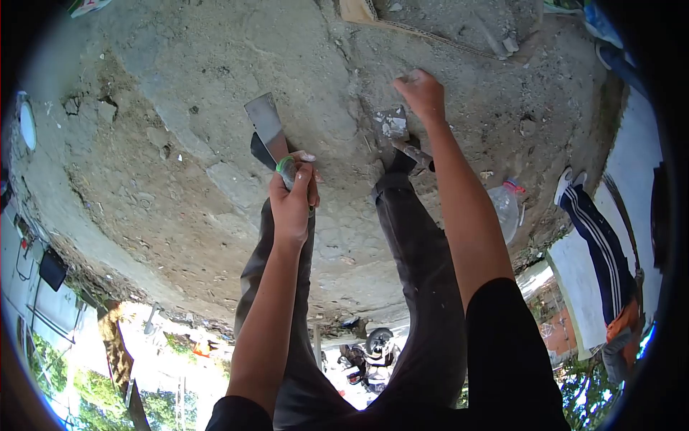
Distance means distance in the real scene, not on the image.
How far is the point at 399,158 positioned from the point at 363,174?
0.132 metres

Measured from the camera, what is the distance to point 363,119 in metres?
0.581

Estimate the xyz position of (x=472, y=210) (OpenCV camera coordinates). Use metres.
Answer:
(0.180, -0.010, 0.242)

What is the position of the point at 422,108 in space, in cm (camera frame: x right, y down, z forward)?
(15.5, -18.7, 32.3)

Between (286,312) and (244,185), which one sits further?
(244,185)

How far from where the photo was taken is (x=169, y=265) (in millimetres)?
1062

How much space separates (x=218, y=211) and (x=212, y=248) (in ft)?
0.977

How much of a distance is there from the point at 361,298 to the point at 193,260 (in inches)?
43.73

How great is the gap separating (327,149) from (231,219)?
0.467 m

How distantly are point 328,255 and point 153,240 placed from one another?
0.932 m

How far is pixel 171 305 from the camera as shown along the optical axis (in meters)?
1.485

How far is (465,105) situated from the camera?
0.554m

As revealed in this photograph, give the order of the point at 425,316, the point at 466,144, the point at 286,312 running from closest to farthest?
1. the point at 286,312
2. the point at 425,316
3. the point at 466,144

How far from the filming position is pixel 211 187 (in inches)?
27.45

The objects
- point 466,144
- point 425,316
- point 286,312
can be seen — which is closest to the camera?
point 286,312

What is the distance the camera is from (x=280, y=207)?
11.99 inches

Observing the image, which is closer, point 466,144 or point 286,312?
point 286,312

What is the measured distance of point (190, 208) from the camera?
2.494ft

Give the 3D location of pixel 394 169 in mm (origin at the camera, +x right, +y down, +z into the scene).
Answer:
(206, -160, 705)

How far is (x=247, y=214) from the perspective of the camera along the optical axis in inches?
30.76

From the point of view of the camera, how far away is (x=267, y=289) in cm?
28.7

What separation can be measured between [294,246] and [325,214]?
0.499 meters
